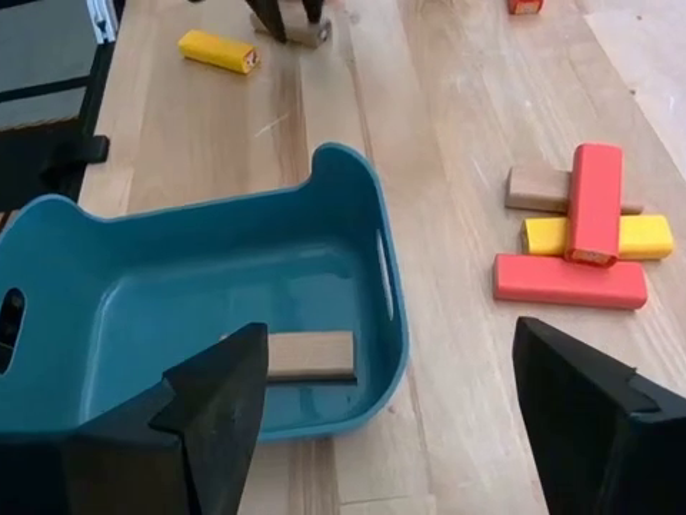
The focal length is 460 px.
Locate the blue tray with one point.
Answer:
(79, 265)

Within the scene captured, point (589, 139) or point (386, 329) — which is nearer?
point (386, 329)

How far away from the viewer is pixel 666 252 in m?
0.26

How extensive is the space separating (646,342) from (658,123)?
160 millimetres

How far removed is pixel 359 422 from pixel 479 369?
10.5cm

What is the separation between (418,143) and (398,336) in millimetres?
183

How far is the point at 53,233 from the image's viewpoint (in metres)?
0.25

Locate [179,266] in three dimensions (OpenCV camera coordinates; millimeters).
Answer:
(-108, 6, 298)

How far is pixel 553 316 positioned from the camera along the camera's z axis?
260mm

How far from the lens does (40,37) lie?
2022mm

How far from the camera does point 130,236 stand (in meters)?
0.28

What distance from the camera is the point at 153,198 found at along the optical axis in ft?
1.12

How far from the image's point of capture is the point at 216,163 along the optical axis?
13.79 inches

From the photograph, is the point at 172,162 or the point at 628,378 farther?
the point at 172,162

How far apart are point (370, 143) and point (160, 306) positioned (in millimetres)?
185

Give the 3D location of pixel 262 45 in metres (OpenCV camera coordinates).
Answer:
(-0.074, -0.192, 0.416)

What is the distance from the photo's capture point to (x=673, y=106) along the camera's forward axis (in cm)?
32.3

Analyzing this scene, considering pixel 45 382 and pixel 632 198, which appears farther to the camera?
pixel 632 198
